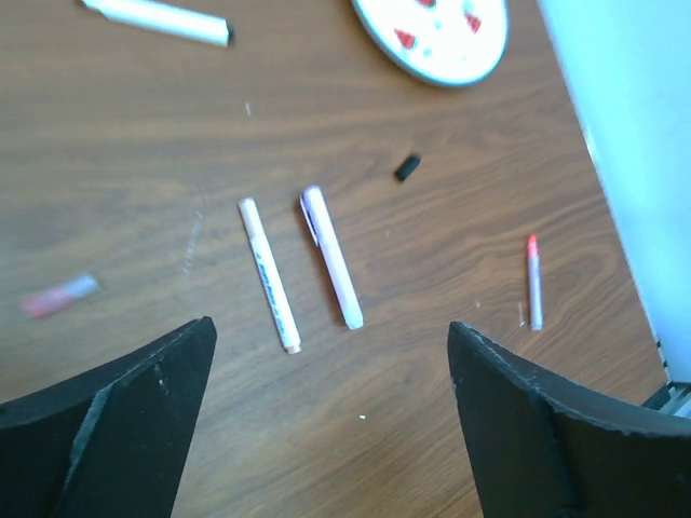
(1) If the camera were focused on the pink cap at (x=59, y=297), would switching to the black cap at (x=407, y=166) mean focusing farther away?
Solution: yes
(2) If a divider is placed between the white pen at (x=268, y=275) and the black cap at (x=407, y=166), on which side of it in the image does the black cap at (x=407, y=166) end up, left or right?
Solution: right
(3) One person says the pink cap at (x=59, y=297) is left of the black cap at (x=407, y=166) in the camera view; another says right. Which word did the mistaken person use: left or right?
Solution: right
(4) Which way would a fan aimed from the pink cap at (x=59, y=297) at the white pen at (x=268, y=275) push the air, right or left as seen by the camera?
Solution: right
